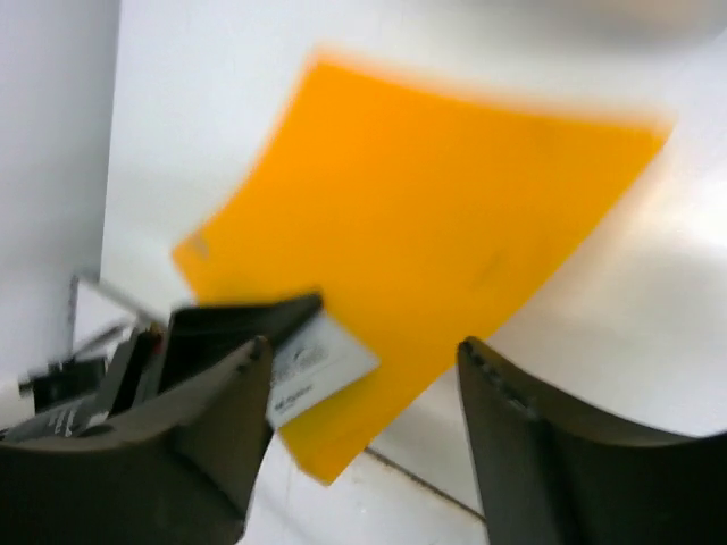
Q: Would the point at column 651, row 424 be farther from the viewpoint than the point at column 94, row 525?
A: yes
Q: Tell me which of the point at column 31, row 348 and the point at column 609, row 422 sits nearer to the lens. Answer in a sentence.
A: Out of the point at column 31, row 348 and the point at column 609, row 422, closest to the camera is the point at column 609, row 422.
Q: At what distance from the camera does the point at column 556, row 30 appear in cm? Roughly is fine. Answer in a sentence.
A: The z-distance from the camera to the point at column 556, row 30 is 28 cm.
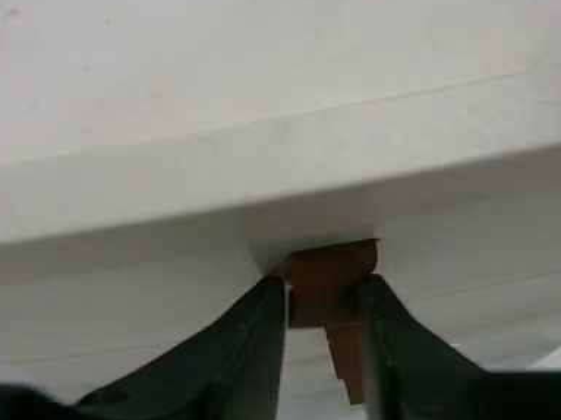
Q: Would the point at column 469, row 270 be farther from the viewpoint than the point at column 380, row 10?
A: yes
Q: Tell me which of the point at column 318, row 401 and the point at column 432, row 40 sits nearer to the lens. Answer in a sentence.
A: Out of the point at column 318, row 401 and the point at column 432, row 40, closest to the camera is the point at column 432, row 40.
Q: At what distance from the camera does the point at column 123, row 8 appear in cm? Roughly is fine. Answer in a sentence.
A: The z-distance from the camera to the point at column 123, row 8 is 15 cm.
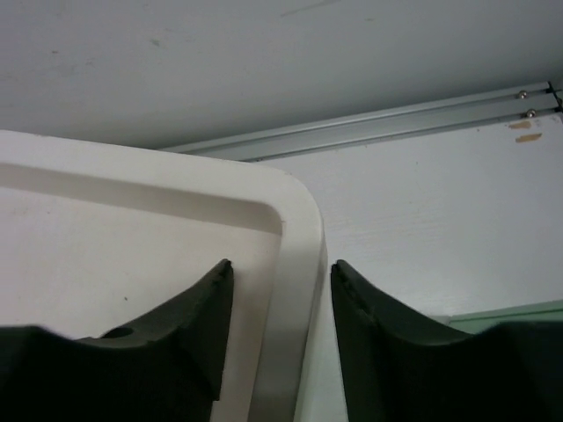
Q: Would the point at column 98, row 96 be farther from the viewpoint than the point at column 163, row 227?
A: yes
Q: Tell me which of the point at column 114, row 169 and the point at column 533, row 299 sits nearer to the lens. Answer in a sentence.
A: Out of the point at column 114, row 169 and the point at column 533, row 299, closest to the camera is the point at column 114, row 169.
Q: At what distance from the camera does the point at column 464, row 283 appear in cm? Roughly is fine. Answer in a sentence.
A: The z-distance from the camera to the point at column 464, row 283 is 37 cm.
